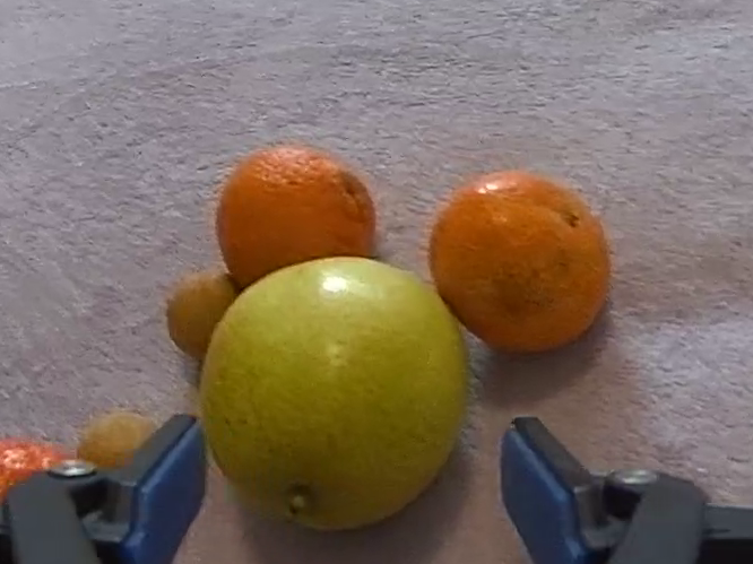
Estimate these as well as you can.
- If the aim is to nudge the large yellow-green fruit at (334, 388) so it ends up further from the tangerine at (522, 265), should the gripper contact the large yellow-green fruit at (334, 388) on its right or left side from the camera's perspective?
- Right.
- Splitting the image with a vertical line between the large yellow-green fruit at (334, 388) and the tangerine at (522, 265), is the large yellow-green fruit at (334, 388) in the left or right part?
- Left.
